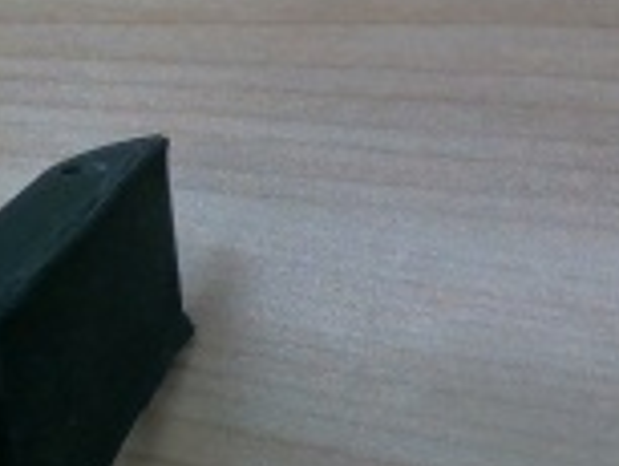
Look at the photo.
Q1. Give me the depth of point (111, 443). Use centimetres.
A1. Approximately 8.3 cm.

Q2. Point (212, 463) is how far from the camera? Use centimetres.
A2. Roughly 10.2 cm from the viewpoint.

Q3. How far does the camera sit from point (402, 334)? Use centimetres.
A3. Close to 10.4 cm.

